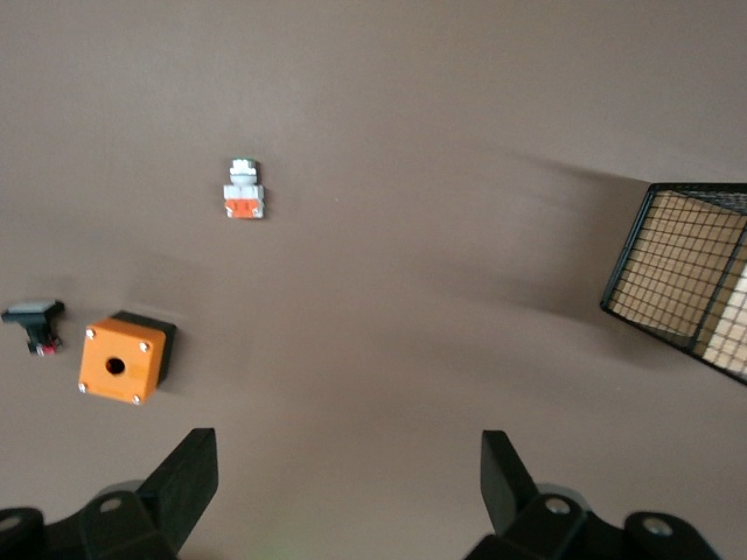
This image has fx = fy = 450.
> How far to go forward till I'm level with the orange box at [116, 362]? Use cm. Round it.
about 33cm
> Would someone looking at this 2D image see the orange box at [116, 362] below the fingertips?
no
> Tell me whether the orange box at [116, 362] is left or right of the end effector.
left
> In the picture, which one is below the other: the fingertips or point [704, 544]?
point [704, 544]
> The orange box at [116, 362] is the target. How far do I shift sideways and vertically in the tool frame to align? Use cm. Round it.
28cm to the left / 5cm down
